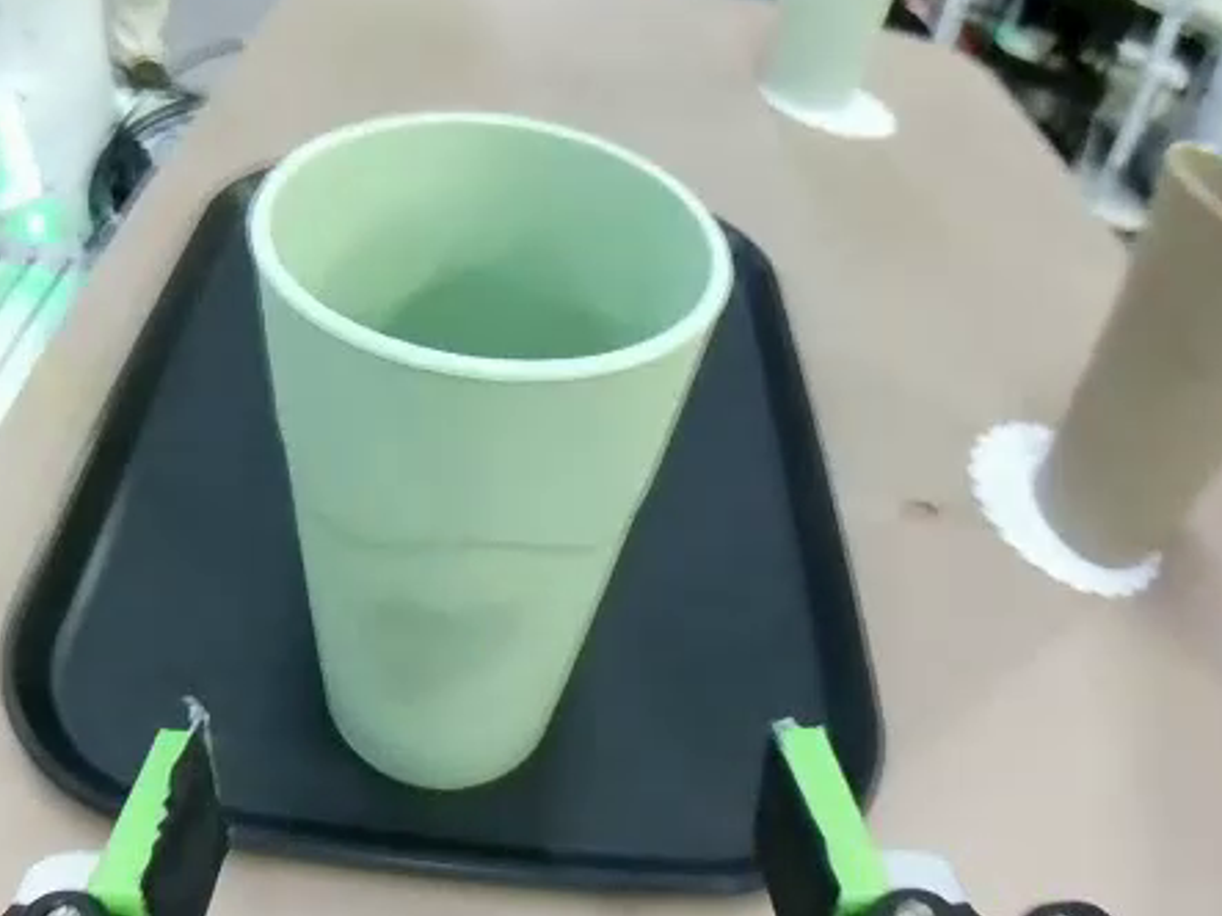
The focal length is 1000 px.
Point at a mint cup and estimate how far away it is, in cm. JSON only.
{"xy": [497, 291], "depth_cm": 22.9}
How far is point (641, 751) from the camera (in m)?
0.282
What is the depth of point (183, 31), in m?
2.753
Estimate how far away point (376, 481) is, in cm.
17.5
